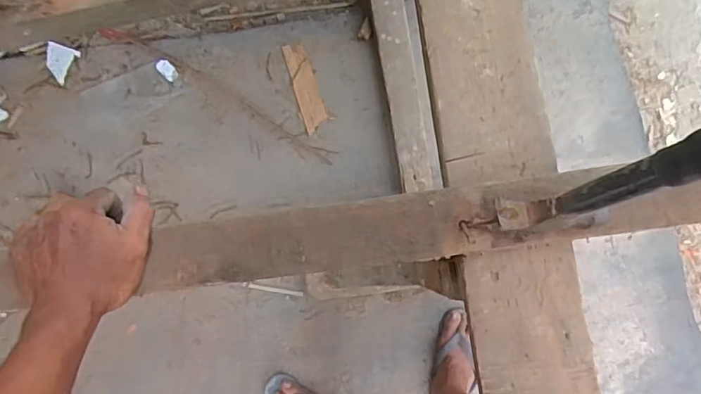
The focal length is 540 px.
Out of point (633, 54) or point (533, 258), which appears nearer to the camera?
point (533, 258)

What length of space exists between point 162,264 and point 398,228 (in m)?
0.211

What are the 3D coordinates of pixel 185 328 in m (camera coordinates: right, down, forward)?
(-0.379, 0.303, 1.228)

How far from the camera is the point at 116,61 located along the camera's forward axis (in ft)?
4.388

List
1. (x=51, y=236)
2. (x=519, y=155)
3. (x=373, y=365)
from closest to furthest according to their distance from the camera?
1. (x=51, y=236)
2. (x=519, y=155)
3. (x=373, y=365)

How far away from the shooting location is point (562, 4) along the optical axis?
130.3 cm

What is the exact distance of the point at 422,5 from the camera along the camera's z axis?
0.533 m

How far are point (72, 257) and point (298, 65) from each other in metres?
0.954

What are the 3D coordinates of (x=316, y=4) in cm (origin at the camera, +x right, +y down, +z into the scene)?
(-8.7, -49.0, 136.2)

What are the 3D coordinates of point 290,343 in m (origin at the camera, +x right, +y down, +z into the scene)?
(-0.139, 0.339, 1.238)

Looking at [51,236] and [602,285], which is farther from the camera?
[602,285]

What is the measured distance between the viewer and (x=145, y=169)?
1.312 m

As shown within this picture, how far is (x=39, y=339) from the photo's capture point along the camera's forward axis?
39.0 cm

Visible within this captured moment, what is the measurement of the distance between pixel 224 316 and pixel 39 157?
2.033ft

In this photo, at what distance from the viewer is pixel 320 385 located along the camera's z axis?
1.212 m

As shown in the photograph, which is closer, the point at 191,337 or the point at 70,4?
the point at 70,4

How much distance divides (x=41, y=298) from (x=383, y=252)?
0.282 meters

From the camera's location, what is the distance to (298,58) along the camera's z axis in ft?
4.311

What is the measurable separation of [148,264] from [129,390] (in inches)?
34.30

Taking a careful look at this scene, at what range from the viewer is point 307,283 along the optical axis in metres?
1.191

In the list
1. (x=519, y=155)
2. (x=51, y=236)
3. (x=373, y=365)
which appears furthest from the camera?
(x=373, y=365)

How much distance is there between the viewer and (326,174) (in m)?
1.268

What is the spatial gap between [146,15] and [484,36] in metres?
1.089
